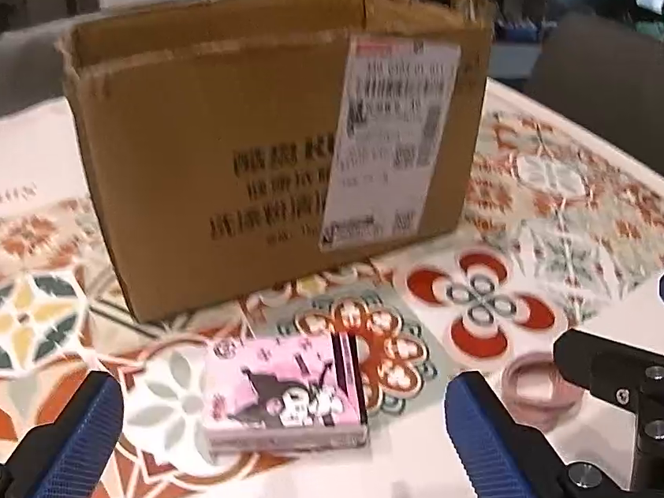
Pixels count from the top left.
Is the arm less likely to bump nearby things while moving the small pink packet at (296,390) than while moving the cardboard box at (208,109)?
Yes.
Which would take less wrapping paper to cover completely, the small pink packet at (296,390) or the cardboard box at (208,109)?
The small pink packet.
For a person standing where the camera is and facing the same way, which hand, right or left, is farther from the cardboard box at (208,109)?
Right.
